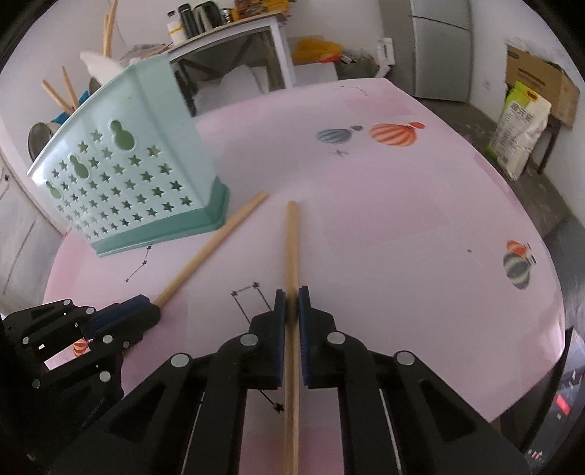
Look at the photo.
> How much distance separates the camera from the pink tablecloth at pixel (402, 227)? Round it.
~6 in
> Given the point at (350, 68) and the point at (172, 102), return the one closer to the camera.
the point at (172, 102)
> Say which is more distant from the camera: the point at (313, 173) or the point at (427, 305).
the point at (313, 173)
